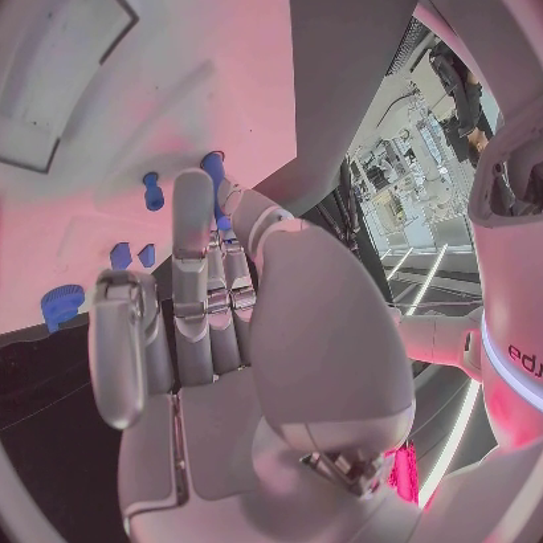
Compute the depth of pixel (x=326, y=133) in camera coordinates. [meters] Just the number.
0.201

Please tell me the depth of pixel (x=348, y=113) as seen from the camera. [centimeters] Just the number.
18.0

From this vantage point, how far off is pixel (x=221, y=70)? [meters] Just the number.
0.071

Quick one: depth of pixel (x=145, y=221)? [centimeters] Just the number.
13.8

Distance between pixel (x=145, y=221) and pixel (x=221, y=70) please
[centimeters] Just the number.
12.4

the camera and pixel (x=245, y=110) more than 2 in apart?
yes

